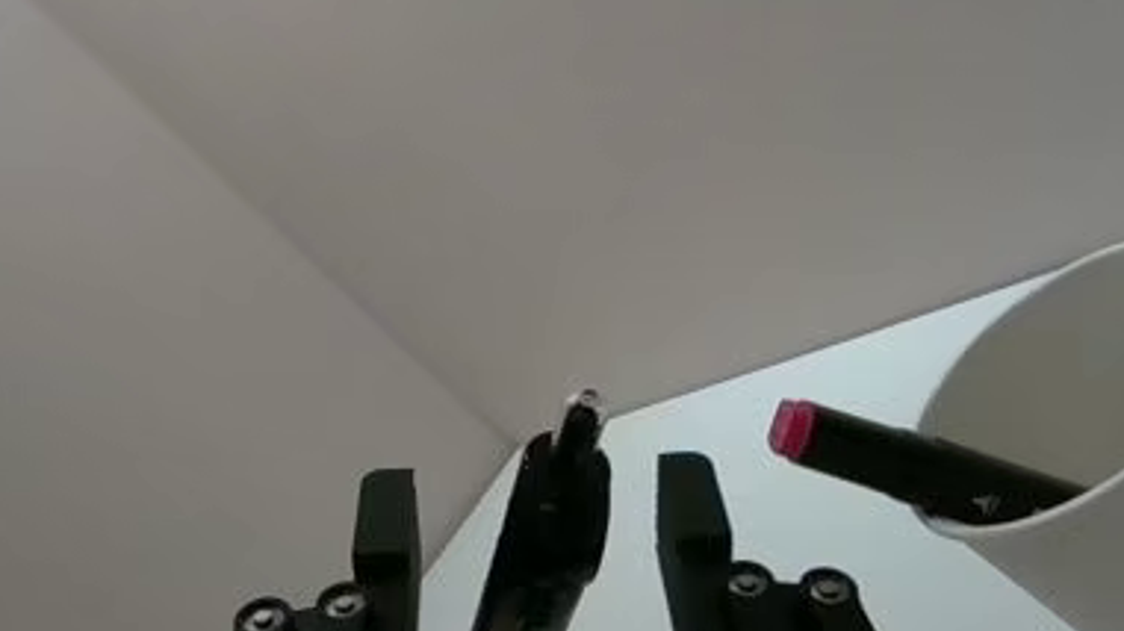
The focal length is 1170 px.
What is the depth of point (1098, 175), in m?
0.486
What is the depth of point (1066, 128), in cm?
48.0
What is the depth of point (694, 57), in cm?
57.1
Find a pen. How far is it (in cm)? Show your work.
Position in the image: (535, 591)
Opposite edges: (491, 567), (582, 594)
Apparent size = sqrt((582 - 491)^2 + (594 - 567)^2) = 95 px
True size: about 1.3 cm
Distance from the camera = focal length * true size / apparent size = 1170 * 1.3 / 95 = 16.0 cm
